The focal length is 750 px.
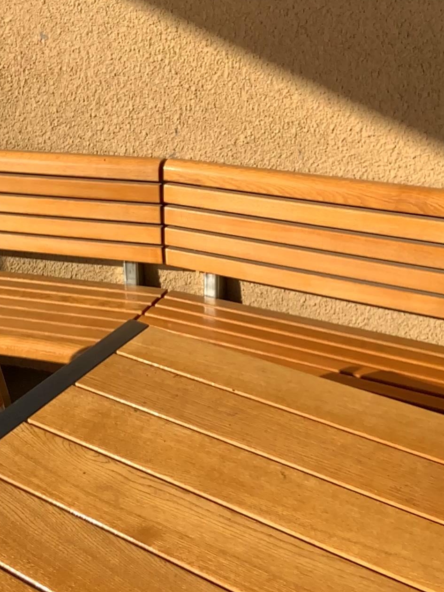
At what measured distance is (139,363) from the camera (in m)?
1.30

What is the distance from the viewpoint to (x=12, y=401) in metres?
1.24

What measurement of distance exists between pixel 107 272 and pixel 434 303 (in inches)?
39.2

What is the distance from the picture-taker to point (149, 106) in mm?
2056

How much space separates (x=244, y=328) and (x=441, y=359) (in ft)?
1.65

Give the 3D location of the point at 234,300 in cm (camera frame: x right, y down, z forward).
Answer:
(4, 1, 222)

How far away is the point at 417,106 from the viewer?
177 cm

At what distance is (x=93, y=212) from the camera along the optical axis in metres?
2.18

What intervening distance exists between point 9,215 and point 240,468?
1459mm

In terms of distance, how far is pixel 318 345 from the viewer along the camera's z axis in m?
1.91

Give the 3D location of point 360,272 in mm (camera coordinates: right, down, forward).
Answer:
(349, -61, 1913)

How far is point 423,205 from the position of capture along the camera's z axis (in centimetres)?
178

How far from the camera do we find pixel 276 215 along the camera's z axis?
6.43 feet

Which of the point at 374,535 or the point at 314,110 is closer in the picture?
the point at 374,535

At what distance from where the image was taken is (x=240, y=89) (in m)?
1.93

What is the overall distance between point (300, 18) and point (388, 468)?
45.7 inches

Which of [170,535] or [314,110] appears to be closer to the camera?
[170,535]

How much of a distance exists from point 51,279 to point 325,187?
0.92 meters

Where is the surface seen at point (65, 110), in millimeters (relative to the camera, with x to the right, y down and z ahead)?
(-456, -540, 2158)

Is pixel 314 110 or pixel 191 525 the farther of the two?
pixel 314 110

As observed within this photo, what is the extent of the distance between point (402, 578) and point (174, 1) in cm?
150
